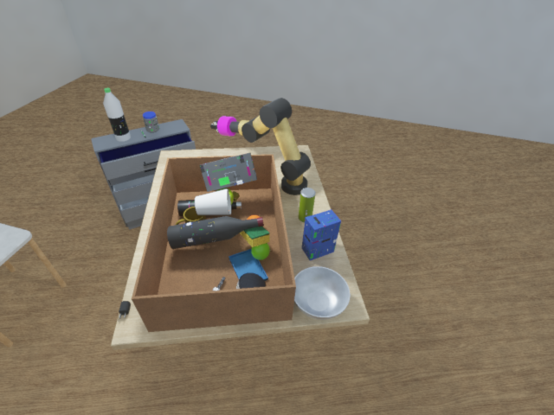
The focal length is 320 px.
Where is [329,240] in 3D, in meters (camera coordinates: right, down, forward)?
(0.172, 0.109, 1.052)

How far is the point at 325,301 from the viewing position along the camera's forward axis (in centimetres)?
96.7

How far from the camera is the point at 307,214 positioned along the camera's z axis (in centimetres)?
118.1

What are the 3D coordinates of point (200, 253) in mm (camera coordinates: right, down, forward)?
(-259, 157, 1088)

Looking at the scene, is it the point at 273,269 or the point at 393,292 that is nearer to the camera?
the point at 273,269

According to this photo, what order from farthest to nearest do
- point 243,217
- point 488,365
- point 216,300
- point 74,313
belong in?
point 74,313
point 488,365
point 243,217
point 216,300

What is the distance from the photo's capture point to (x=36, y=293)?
1.918 m

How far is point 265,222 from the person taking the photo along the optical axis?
47.42 inches

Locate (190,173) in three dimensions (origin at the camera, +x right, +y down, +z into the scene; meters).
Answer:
(-0.341, -0.134, 1.257)

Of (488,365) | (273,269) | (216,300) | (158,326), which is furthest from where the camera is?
(488,365)

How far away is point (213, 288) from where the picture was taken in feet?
3.249

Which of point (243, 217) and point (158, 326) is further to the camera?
point (243, 217)

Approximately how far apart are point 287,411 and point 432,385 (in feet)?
2.417

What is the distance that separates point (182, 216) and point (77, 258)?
1349 millimetres

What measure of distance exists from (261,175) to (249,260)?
386 millimetres

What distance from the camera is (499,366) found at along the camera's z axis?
1.685 meters

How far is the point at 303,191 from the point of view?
3.741ft

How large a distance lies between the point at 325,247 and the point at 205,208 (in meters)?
0.414

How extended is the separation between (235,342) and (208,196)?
1.026 m

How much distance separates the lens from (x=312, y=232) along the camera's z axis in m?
0.994

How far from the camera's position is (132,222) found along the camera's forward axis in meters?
2.278

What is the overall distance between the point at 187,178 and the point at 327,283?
0.679 meters
